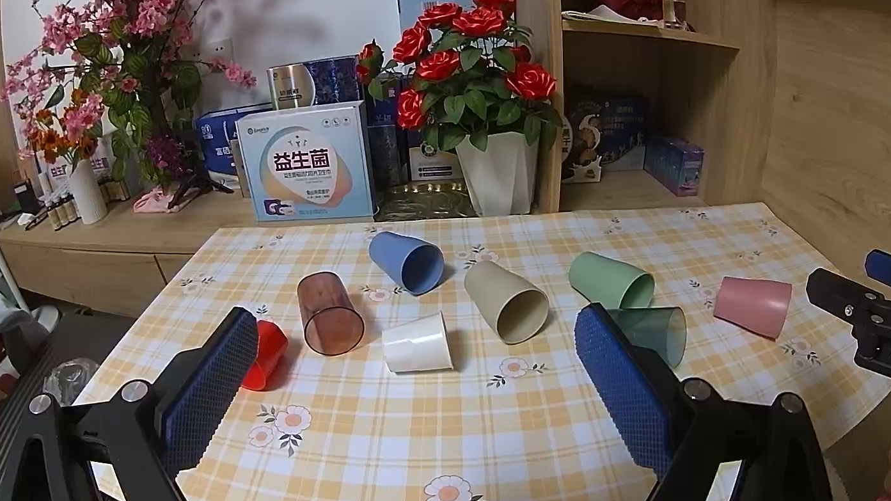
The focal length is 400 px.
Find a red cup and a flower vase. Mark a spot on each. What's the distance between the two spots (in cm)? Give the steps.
Red cup: at (273, 343), depth ~ 39.2 cm
Flower vase: at (500, 175), depth ~ 69.4 cm
Gap in the image plane ~ 36.6 cm
Depth gap = 69.4 - 39.2 = 30.2 cm
Straight-line distance = sqrt(gap in the image plane**2 + depth gap**2) = sqrt(36.6**2 + 30.2**2) = 47.5 cm
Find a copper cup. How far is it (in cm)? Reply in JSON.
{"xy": [333, 328], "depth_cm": 41.0}
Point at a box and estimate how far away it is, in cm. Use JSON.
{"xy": [305, 158], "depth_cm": 77.5}
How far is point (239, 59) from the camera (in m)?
0.980
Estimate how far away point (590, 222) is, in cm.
66.6
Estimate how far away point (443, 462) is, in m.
0.287
